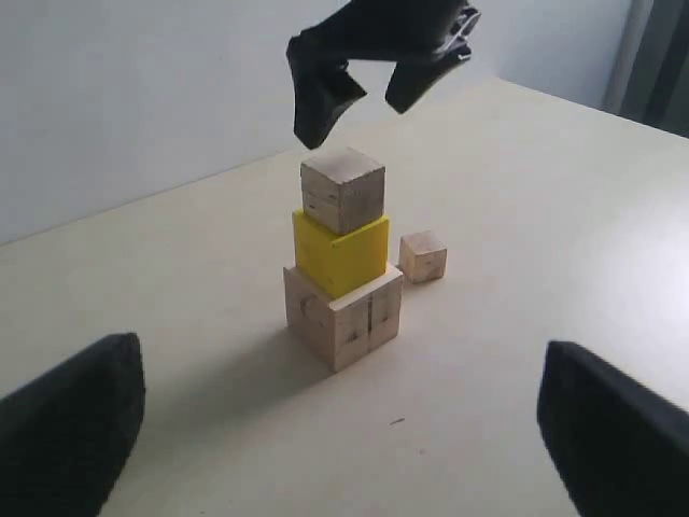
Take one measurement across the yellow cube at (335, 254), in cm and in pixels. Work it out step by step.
Real size ≈ 8.2 cm
Endpoints: (295, 252), (387, 258)
Size in pixels = √((387 − 295)² + (258 − 252)²) = 92 px
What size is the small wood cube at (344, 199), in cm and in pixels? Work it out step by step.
Real size ≈ 6.8 cm
Endpoints: (341, 150), (346, 233)
Size in pixels = √((346 − 341)² + (233 − 150)²) = 83 px
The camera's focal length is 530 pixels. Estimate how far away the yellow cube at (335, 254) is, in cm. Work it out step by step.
Depth = focal length × real size ÷ size in pixels = 530 × 8.2 ÷ 92 = 47.2 cm
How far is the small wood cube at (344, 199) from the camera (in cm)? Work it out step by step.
Depth = focal length × real size ÷ size in pixels = 530 × 6.8 ÷ 83 = 43.4 cm
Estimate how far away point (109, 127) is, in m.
0.665
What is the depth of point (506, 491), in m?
0.395
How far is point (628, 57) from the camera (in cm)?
132.4
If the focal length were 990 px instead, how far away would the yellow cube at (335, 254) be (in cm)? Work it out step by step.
Depth = focal length × real size ÷ size in pixels = 990 × 8.2 ÷ 92 = 88.2 cm
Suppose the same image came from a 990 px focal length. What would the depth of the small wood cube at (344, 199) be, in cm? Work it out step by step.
Depth = focal length × real size ÷ size in pixels = 990 × 6.8 ÷ 83 = 81.1 cm
